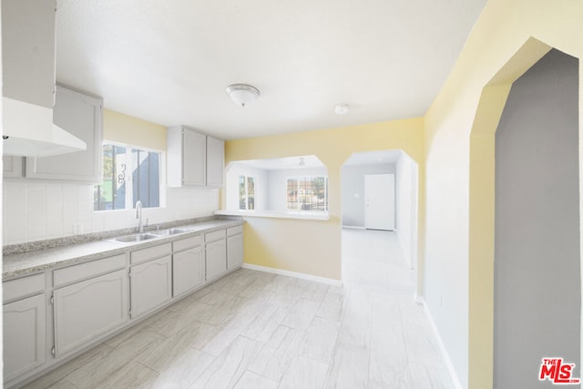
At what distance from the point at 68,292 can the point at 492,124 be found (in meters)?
3.19

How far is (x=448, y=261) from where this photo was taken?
1.95m

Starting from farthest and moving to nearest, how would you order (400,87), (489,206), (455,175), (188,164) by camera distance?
(188,164) > (400,87) > (455,175) > (489,206)

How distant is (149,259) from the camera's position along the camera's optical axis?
2.51 metres

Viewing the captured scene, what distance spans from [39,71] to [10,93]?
0.58ft

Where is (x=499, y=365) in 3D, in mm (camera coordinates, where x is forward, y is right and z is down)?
(1561, 1317, 1084)

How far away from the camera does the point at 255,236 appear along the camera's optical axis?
3.97m

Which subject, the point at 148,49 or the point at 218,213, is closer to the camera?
the point at 148,49

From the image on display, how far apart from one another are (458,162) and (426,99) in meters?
1.00

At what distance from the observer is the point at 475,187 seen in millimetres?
1536

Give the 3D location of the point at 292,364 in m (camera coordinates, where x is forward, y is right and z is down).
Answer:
(1.94, 0.01, 1.34)

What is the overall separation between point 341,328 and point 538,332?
1.44m

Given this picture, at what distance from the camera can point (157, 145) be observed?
10.7 feet

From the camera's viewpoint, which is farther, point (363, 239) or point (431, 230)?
point (363, 239)

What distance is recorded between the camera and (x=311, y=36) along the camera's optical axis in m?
1.55

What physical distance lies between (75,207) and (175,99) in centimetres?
144

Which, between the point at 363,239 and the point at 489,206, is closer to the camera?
the point at 489,206

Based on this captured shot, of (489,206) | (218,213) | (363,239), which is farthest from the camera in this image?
(363,239)

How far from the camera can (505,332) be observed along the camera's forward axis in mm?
1562

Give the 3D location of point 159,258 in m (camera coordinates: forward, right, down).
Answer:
(2.62, -1.40, 0.68)

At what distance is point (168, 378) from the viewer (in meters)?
1.81

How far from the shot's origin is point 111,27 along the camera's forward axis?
146 centimetres

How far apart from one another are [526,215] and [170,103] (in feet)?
10.1
